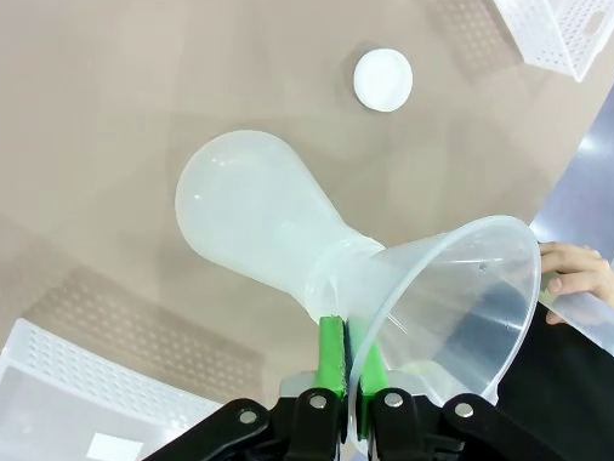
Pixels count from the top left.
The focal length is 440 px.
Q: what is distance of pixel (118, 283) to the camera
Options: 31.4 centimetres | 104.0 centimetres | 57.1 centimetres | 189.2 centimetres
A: 31.4 centimetres
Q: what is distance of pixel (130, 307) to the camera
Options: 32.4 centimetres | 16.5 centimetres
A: 32.4 centimetres
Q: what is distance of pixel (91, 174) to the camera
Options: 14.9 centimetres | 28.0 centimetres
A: 28.0 centimetres
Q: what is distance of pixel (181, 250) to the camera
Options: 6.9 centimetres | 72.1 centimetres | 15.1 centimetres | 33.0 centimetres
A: 33.0 centimetres
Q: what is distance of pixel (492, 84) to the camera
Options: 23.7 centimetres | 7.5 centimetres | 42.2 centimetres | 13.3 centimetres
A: 42.2 centimetres
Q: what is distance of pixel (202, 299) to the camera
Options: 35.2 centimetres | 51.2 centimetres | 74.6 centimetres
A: 35.2 centimetres
